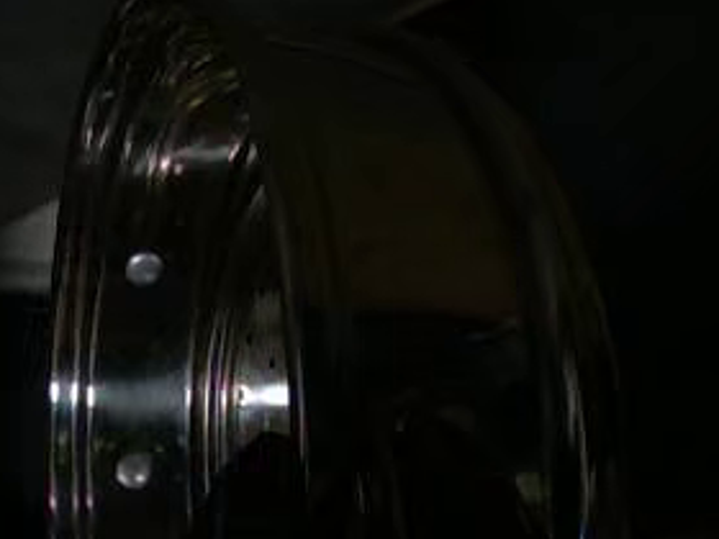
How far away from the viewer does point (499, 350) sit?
10.9cm

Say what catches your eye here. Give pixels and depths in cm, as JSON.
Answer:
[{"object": "steel bowl", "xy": [322, 478], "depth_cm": 9.3}]

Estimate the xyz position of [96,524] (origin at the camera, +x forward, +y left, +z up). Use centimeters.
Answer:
(22.1, 5.8, -5.6)

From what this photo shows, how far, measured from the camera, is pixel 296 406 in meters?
0.095

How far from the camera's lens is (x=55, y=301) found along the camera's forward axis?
221 mm

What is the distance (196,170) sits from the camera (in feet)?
0.681

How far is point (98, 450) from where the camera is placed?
222 millimetres

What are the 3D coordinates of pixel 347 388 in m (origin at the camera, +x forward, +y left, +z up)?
(0.097, 0.001, -0.011)

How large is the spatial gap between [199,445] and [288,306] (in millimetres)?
127

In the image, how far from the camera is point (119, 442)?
0.727ft

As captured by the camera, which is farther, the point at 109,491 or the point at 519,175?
the point at 109,491

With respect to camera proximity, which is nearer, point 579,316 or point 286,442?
point 286,442

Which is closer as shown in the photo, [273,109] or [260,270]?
[273,109]

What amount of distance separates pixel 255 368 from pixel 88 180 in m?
0.053

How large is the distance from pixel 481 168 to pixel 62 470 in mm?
140

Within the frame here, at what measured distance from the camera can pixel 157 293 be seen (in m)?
0.219

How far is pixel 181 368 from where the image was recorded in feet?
0.719

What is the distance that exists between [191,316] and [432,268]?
0.118 metres
